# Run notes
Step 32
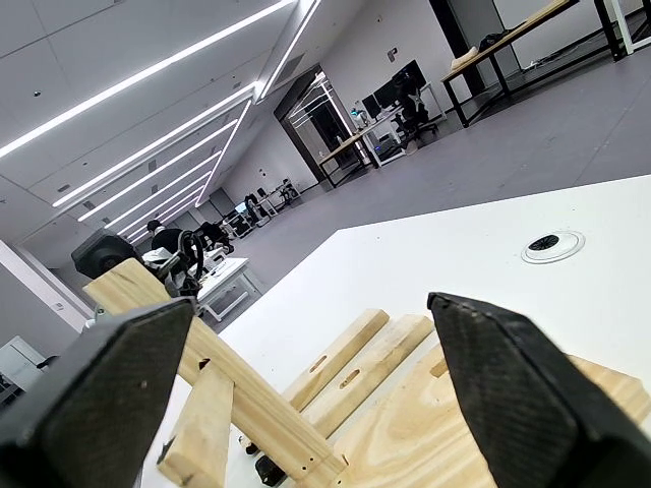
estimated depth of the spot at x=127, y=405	6 cm
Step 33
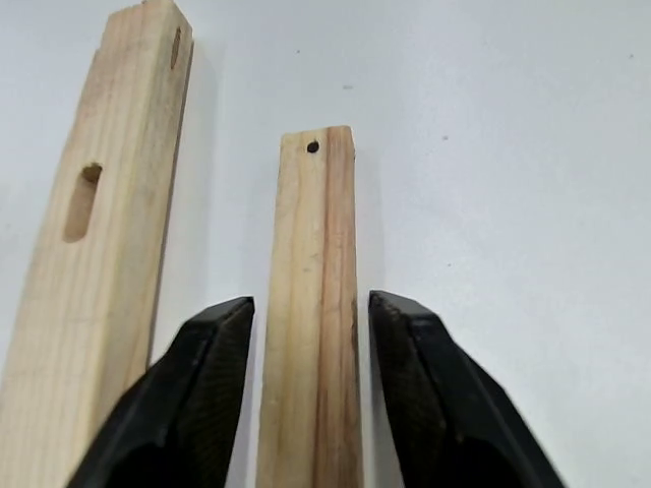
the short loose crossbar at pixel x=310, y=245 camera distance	10 cm
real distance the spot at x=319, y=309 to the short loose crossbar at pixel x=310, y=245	2 cm
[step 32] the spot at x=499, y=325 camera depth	7 cm
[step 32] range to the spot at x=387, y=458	23 cm
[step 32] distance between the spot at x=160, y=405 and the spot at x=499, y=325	8 cm
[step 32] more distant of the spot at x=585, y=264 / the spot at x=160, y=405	the spot at x=585, y=264
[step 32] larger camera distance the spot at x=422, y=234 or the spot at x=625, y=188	the spot at x=422, y=234
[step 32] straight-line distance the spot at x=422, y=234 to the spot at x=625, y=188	27 cm
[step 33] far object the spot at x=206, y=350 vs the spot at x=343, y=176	the spot at x=343, y=176
